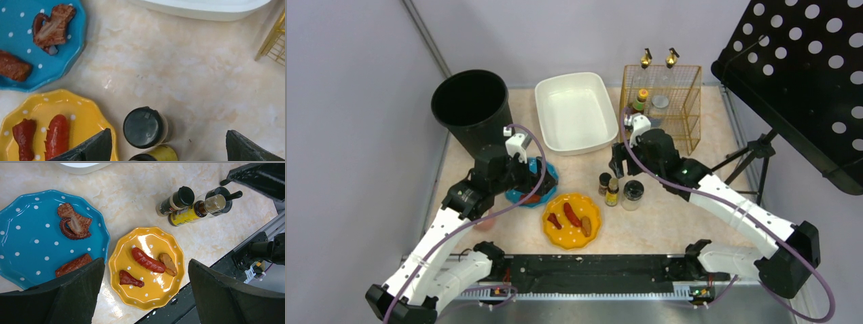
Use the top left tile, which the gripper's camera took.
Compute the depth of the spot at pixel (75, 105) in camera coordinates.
36.5cm
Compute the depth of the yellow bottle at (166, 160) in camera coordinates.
25.2cm
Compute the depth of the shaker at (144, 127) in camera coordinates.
23.3cm
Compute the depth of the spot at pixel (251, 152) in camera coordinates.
9.6cm
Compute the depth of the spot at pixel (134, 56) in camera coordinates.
36.6cm
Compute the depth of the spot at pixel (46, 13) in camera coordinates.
41.2cm
